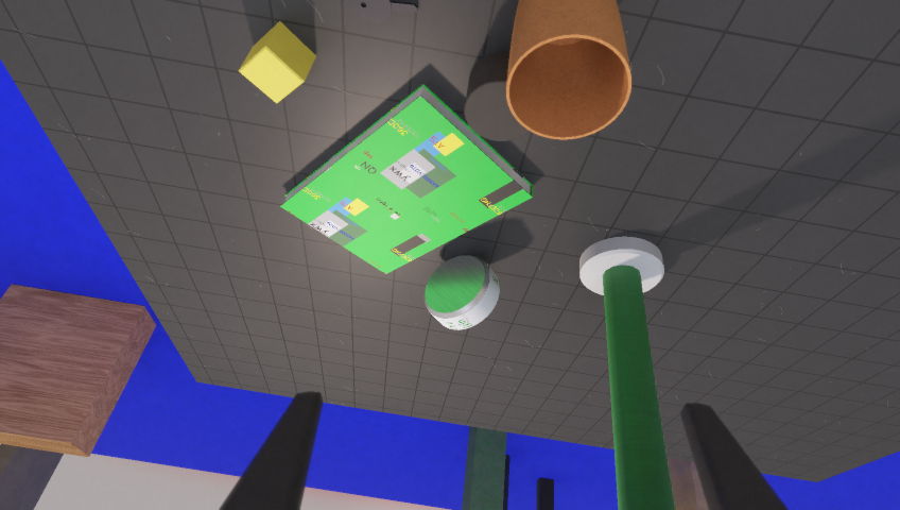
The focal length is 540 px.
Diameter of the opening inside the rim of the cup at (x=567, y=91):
69 mm
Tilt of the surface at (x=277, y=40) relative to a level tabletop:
90°
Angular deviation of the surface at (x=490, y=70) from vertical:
0°
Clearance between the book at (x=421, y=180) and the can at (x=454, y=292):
28 mm
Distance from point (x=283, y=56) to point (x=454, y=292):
299 mm
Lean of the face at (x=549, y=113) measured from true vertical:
1°
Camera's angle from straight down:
53°
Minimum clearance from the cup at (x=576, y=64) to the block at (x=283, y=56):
166 mm
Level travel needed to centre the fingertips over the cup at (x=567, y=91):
84 mm
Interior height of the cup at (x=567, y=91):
102 mm
